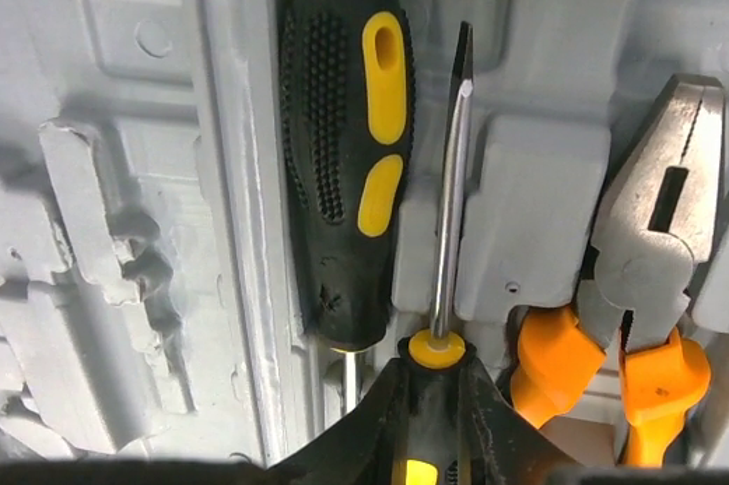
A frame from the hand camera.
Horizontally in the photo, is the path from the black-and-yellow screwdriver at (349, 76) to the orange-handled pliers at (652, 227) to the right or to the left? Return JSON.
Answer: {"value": "right"}
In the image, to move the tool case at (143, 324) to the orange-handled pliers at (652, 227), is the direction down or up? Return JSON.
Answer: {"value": "up"}
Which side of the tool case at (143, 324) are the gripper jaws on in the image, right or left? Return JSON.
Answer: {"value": "right"}
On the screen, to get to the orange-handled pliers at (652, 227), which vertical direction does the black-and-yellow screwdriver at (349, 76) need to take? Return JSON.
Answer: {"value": "down"}
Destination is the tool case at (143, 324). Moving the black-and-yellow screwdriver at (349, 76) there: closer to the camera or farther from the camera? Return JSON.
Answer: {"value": "farther"}
